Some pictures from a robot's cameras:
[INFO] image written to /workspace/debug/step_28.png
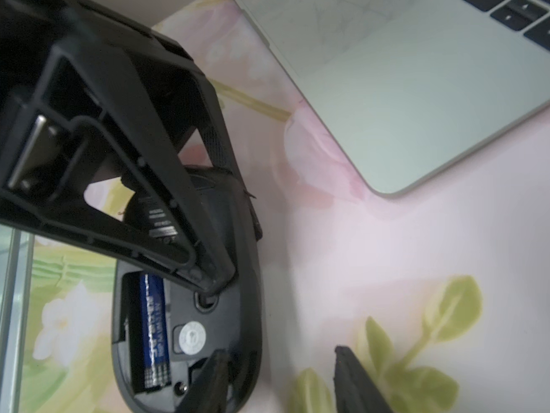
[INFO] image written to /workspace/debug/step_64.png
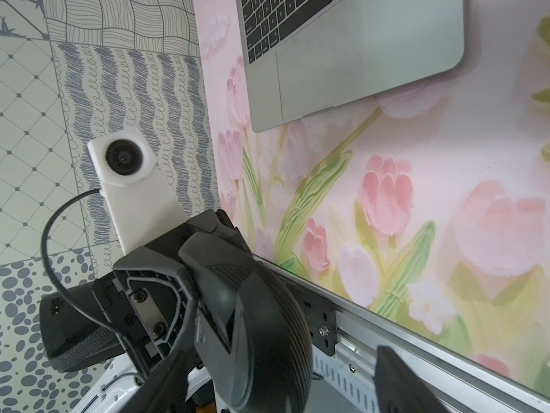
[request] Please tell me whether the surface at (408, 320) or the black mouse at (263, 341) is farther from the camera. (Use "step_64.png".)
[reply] The surface at (408, 320) is further away.
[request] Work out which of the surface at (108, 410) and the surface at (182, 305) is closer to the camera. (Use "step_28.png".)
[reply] The surface at (182, 305) is nearer.
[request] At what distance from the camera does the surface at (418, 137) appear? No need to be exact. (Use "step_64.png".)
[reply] 24 cm, roughly.
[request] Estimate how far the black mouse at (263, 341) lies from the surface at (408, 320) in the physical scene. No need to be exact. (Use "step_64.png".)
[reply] They're about 24 cm apart.
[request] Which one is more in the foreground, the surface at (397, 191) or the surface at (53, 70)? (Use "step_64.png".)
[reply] The surface at (397, 191) is closer.
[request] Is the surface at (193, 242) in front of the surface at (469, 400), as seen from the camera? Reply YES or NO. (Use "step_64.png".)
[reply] YES
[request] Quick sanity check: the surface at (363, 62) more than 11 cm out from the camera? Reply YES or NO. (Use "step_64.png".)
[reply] YES
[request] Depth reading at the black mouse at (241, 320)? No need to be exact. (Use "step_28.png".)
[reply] Approximately 10 cm.
